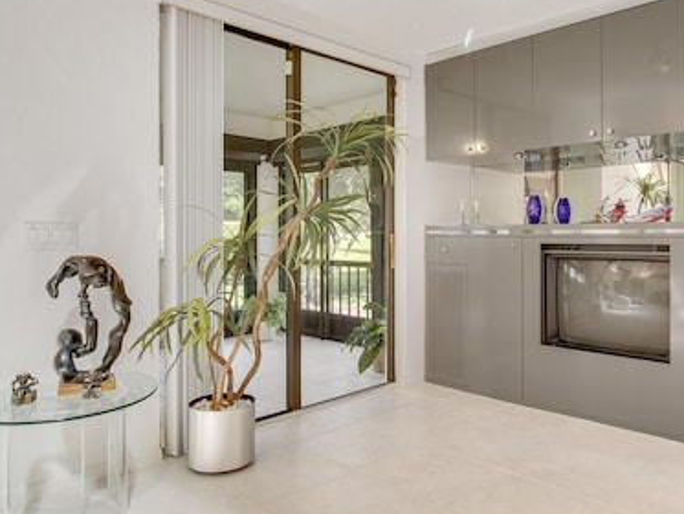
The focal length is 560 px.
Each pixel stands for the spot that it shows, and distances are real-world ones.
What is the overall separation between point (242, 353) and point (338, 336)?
76 cm

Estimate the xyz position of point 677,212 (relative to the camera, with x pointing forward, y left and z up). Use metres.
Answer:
(3.38, -2.16, 0.29)

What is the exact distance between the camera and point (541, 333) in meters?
3.55

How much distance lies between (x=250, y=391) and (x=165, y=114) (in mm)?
1815

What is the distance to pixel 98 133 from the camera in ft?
9.15

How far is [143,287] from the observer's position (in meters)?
2.94

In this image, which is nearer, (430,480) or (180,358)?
(430,480)

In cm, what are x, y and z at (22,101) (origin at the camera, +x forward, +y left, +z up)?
(258, 139, 68)

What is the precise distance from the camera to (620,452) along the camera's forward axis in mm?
2836

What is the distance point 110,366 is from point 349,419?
153 centimetres

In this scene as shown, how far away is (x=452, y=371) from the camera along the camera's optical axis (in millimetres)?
4104

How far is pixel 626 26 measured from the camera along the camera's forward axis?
10.2ft

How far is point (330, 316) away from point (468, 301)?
1088 mm

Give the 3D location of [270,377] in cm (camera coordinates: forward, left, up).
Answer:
(382, 46, -81)

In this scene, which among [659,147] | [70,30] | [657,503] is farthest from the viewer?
[659,147]

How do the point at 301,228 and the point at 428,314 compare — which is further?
the point at 428,314

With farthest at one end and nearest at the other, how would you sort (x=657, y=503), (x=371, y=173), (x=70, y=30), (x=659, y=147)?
(x=371, y=173) → (x=659, y=147) → (x=70, y=30) → (x=657, y=503)

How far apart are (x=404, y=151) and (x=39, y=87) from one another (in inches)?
97.1

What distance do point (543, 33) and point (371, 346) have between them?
2538mm

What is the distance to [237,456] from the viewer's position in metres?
2.80

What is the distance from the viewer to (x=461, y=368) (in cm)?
404

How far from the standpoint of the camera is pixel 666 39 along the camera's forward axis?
2968mm

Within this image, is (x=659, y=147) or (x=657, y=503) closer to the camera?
(x=657, y=503)
